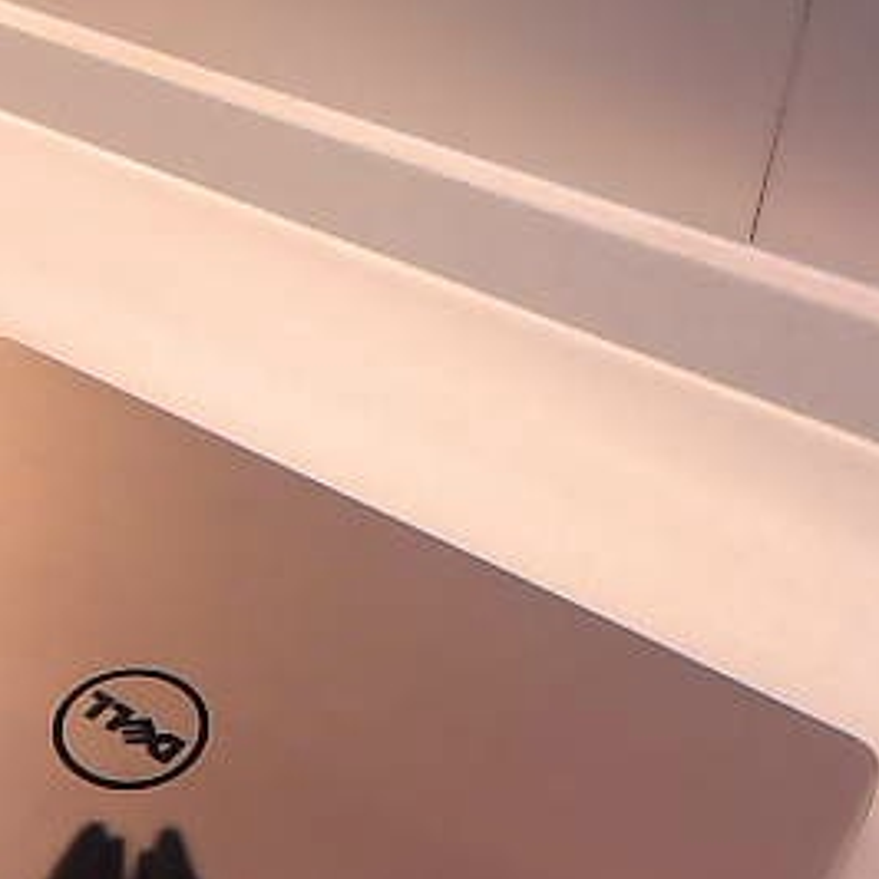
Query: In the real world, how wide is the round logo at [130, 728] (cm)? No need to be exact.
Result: 4 cm
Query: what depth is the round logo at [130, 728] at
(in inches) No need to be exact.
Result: 15 in
